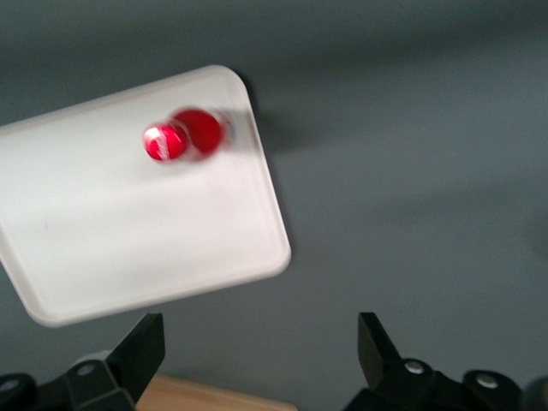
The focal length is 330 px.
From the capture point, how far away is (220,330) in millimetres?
470

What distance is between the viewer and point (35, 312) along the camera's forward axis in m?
0.46

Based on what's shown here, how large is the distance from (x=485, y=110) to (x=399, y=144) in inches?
4.28

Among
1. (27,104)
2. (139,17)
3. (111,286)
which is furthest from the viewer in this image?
(111,286)

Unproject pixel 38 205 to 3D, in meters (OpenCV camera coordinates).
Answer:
(-0.307, -0.001, 0.420)

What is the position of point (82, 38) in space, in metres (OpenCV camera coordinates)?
(-0.221, -0.190, 0.370)

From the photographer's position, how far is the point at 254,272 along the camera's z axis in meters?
0.44

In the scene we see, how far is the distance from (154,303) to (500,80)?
52.4cm

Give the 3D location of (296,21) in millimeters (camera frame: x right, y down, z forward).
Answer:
(21, -206, 367)

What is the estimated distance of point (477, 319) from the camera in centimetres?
46.8

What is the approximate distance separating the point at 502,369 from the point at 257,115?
51.6 cm

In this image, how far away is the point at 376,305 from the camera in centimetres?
46.1

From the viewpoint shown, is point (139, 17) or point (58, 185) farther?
point (58, 185)

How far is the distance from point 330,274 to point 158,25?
369 mm

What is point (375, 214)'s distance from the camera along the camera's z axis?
426 mm

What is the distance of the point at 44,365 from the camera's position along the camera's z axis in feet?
1.59

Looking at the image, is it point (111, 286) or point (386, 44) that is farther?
point (111, 286)

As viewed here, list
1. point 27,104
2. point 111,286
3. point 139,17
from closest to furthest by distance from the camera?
1. point 139,17
2. point 27,104
3. point 111,286

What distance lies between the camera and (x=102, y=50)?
37.3 cm

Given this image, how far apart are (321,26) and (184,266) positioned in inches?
13.36

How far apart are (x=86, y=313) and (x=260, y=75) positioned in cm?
40.1

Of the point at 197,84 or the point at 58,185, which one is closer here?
the point at 197,84

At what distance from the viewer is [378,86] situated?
15.17 inches
